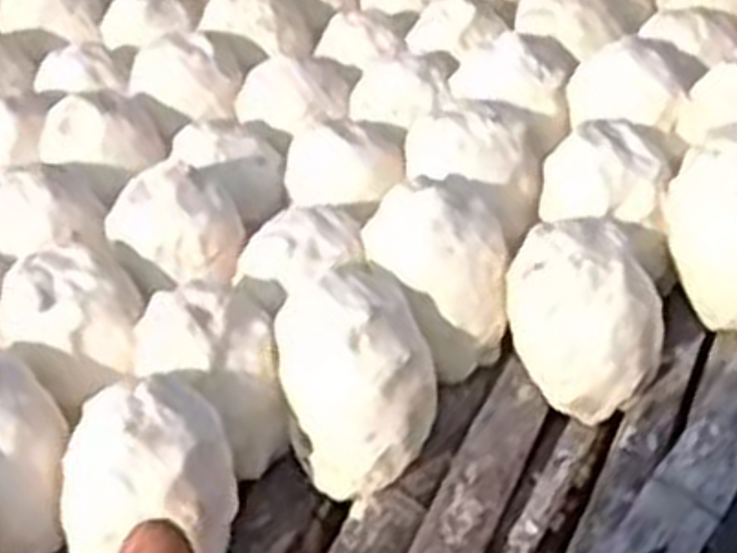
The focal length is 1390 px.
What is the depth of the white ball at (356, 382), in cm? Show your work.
Edges: (334, 266), (381, 489)
True size ≈ 12.3 cm
Size in the image = √((381 - 334)² + (489 - 266)²) = 228 px
Depth = focal length · true size / size in the image = 1390 · 12.3 / 228 = 75.0 cm
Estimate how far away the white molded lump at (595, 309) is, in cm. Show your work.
Edges: (587, 217), (587, 425)
True size ≈ 11.8 cm
Size in the image = 425 - 217 = 208 px
Depth = focal length · true size / size in the image = 1390 · 11.8 / 208 = 78.9 cm
